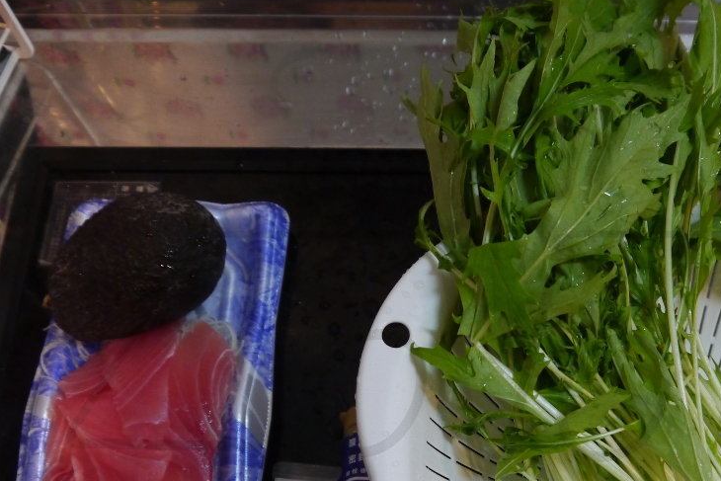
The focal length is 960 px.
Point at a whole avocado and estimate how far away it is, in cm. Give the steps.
Position in the image: (135, 267)
Edges: (50, 310), (216, 221)
Span in pixels = √((216 − 50)² + (310 − 221)²) = 188 px
True span ≈ 8.9 cm
Depth = focal length × true span ÷ span in pixels = 960 × 8.9 ÷ 188 = 45.4 cm
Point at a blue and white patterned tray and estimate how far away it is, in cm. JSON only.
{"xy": [233, 456], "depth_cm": 45.3}
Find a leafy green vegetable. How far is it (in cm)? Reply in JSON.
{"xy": [615, 315], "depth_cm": 36.6}
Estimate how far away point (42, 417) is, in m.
0.466
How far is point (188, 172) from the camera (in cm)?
52.9
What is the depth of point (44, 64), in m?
0.575
